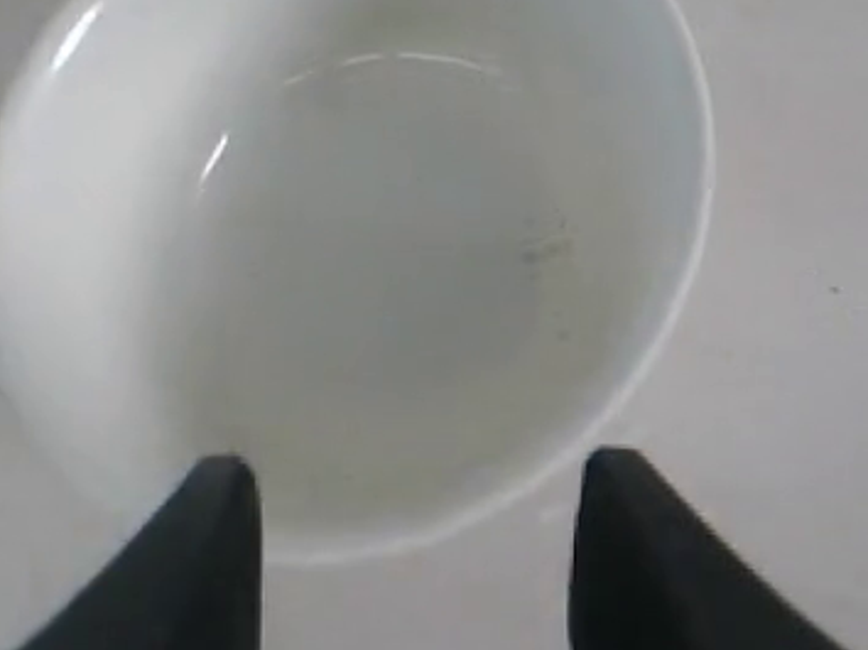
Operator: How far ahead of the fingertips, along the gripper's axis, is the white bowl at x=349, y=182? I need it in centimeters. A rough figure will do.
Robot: 15 cm.
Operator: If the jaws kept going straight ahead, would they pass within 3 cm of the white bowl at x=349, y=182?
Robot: Yes.
